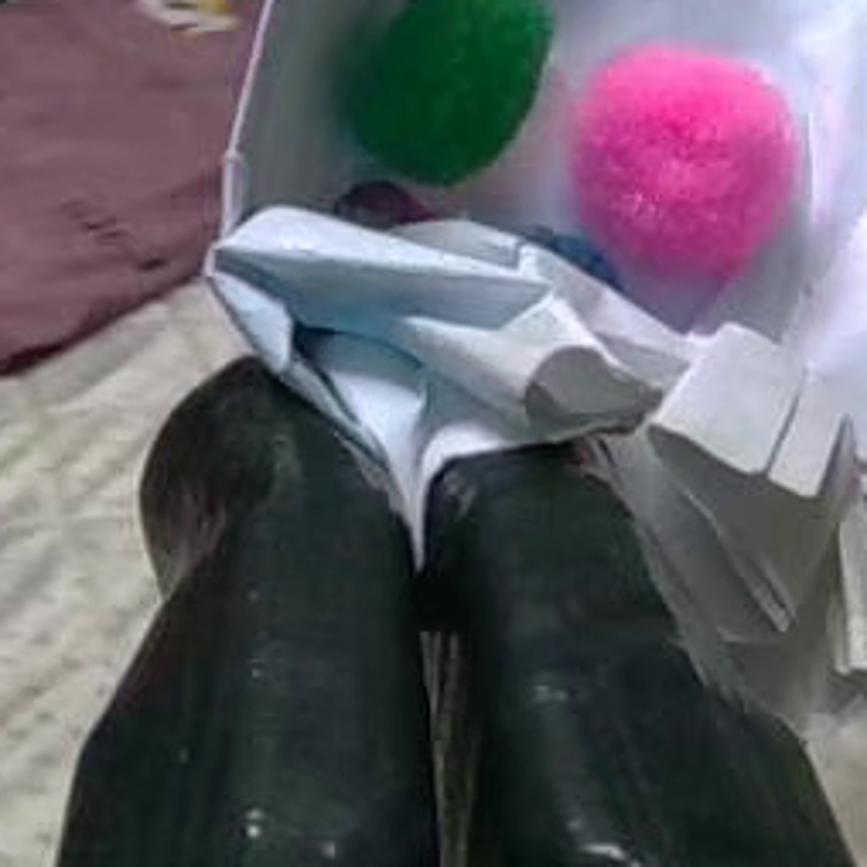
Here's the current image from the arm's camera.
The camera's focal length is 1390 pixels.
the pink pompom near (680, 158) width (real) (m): 0.022
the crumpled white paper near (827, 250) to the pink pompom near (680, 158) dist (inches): 0.7
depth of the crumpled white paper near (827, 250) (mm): 130
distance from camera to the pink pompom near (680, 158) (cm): 12.4
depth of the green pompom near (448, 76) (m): 0.121
